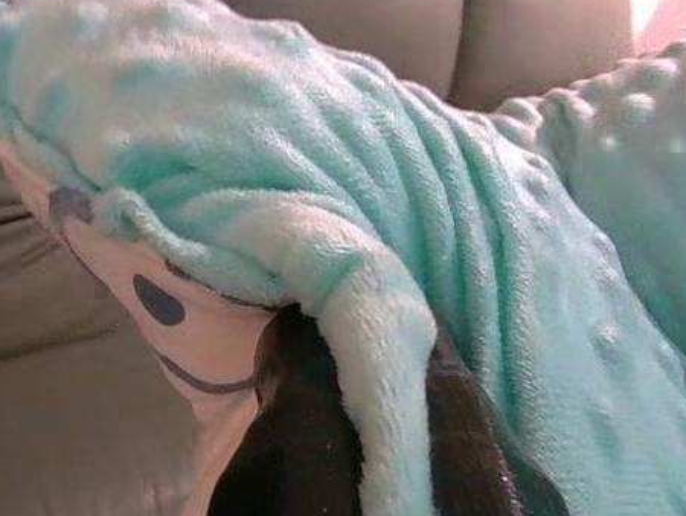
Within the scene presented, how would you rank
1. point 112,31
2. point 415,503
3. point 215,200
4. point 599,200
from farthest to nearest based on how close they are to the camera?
1. point 599,200
2. point 112,31
3. point 215,200
4. point 415,503

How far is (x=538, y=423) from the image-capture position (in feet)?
0.291

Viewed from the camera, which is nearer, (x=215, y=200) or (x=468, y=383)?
(x=468, y=383)

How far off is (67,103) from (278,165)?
0.042 m

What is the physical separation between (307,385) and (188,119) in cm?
5.0

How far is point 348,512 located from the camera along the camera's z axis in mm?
55

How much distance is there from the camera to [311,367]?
0.069m

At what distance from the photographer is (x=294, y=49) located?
0.115 metres

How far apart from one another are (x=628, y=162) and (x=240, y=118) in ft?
0.346

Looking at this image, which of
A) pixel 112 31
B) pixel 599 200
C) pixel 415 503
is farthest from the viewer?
pixel 599 200

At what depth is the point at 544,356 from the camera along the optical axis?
96 millimetres

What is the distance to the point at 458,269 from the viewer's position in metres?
0.102

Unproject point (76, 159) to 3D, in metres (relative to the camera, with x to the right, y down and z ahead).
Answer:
(-0.044, -0.016, 0.101)

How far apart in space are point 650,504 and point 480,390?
46 mm

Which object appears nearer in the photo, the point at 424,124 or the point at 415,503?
the point at 415,503

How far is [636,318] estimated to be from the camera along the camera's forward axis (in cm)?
12.3

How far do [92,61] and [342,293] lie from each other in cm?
6.8

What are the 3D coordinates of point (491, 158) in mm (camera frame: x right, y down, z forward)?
(28, -18, 117)

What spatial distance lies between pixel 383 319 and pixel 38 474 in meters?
0.565

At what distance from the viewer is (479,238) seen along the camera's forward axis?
0.105 meters

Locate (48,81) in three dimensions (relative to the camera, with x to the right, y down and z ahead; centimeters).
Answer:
(-5.2, -3.1, 10.9)

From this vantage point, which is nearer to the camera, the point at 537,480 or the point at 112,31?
the point at 537,480

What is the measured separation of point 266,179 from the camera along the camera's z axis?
0.091 m
